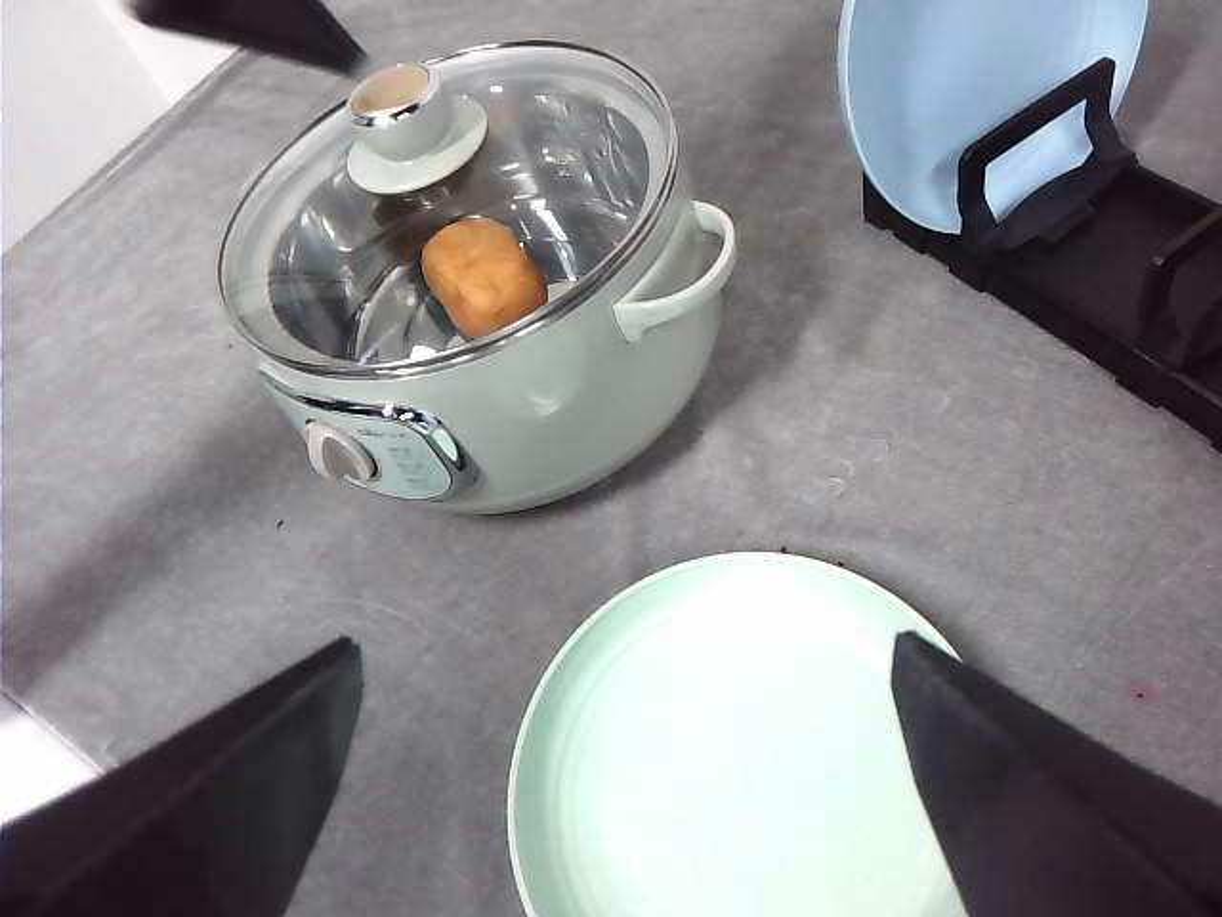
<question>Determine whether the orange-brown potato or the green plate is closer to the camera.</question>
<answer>the green plate</answer>
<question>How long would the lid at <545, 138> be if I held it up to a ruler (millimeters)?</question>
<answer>239 mm</answer>
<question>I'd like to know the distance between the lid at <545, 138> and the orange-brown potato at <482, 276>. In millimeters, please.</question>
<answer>110 mm</answer>
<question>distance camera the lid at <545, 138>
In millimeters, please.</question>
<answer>508 mm</answer>
